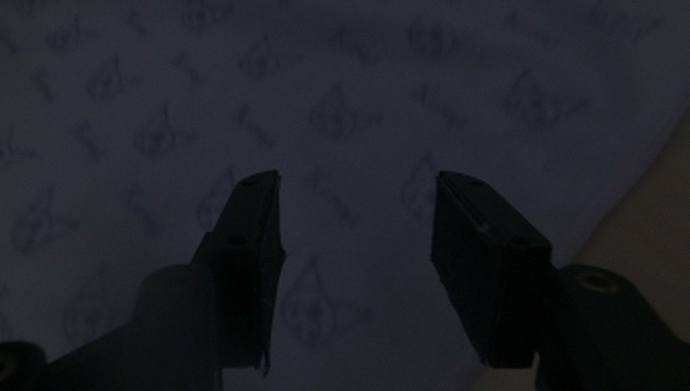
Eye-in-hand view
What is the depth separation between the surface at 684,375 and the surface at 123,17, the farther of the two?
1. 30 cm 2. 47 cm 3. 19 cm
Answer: 3. 19 cm
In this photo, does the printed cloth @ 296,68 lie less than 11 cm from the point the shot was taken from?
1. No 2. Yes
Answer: 1. No
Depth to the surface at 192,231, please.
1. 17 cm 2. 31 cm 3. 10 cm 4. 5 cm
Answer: 1. 17 cm
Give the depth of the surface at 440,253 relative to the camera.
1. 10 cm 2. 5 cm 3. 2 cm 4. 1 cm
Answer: 1. 10 cm
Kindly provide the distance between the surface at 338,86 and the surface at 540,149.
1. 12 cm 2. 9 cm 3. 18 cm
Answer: 2. 9 cm
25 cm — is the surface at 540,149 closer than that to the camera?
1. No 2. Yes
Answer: 2. Yes
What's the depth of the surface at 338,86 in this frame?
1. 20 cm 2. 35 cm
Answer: 1. 20 cm
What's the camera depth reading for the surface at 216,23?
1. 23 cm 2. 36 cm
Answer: 1. 23 cm
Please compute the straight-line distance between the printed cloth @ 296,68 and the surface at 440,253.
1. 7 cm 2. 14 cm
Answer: 2. 14 cm
